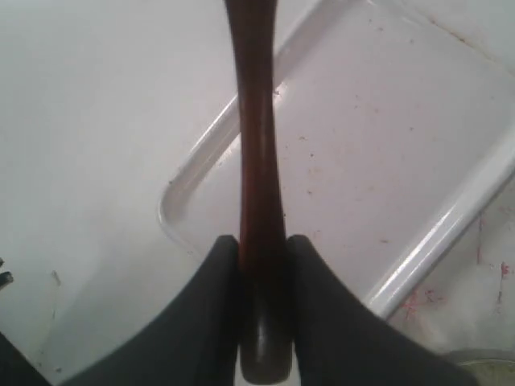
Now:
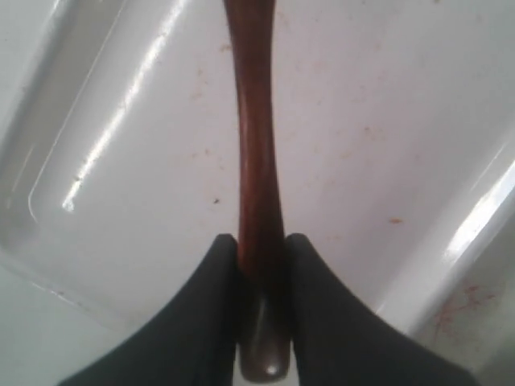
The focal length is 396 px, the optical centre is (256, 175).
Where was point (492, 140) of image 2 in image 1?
[448, 207]
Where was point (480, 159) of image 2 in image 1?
[440, 216]
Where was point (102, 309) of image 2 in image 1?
hidden
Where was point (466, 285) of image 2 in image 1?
[426, 289]
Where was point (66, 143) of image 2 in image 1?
[214, 172]
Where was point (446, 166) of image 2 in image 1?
[420, 217]
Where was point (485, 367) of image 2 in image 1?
[435, 344]
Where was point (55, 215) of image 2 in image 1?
[198, 210]
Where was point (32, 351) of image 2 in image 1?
[164, 288]
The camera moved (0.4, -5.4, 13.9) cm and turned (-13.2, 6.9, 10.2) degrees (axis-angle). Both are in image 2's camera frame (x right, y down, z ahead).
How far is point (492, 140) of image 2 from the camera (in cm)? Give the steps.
Match in image 1: (448, 207)
Lens distortion: small
Corrected for the turn = (448, 207) rotated by (13.2, -6.9, -10.2) degrees = (389, 87)
Shift in x = 389 − 492 = -103 px
Pixels from centre = 389 − 256 = 133 px
Depth = (focal length × move right − pixels from centre × move ahead) / shift = (396 × 0.4 − 133 × 13.9) / (-103) = (158.4 − 1848.7) / (-103) = -1690.3 / (-103) = 16.4 cm
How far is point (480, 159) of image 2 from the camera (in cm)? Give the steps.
Match in image 1: (440, 216)
Lens distortion: small
Corrected for the turn = (440, 216) rotated by (13.2, -6.9, -10.2) degrees = (383, 97)
Shift in x = 383 − 480 = -97 px
Pixels from centre = 383 − 256 = 127 px
Depth = (focal length × move right − pixels from centre × move ahead) / shift = (396 × 0.4 − 127 × 13.9) / (-97) = (158.4 − 1765.3) / (-97) = -1606.9 / (-97) = 16.6 cm
